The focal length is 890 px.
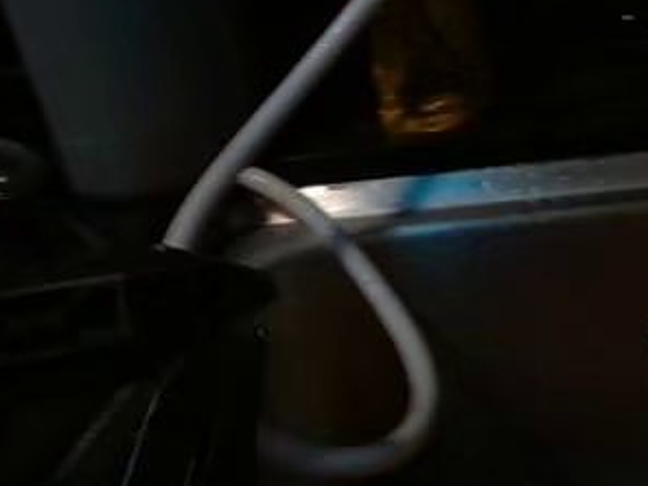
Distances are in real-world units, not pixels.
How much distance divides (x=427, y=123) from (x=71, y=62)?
171 mm

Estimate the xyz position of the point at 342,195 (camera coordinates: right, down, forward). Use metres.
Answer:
(0.010, -0.024, 0.443)

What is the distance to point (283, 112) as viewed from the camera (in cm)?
37.9

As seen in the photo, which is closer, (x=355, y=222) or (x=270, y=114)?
(x=270, y=114)

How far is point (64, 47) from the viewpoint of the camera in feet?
1.36

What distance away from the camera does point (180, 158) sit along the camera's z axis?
0.43m

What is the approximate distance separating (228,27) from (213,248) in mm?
106

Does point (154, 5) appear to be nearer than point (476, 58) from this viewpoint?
Yes

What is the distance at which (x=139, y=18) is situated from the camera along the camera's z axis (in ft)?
1.33

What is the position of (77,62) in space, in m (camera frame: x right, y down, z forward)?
(-0.113, -0.084, 0.417)

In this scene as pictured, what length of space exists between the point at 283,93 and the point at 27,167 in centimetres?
18.1

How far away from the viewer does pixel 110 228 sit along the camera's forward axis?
1.349 feet

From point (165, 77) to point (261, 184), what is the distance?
0.222 ft

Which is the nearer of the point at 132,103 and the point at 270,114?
the point at 270,114

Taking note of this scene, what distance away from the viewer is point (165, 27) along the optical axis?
40.8cm

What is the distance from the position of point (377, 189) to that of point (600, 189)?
108 mm

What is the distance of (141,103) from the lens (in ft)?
1.38

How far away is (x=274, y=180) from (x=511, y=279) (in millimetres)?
124

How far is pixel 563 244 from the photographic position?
0.41 m

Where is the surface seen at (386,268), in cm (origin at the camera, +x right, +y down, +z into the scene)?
(3.0, 1.1, 42.9)

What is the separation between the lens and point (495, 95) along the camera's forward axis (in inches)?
18.40
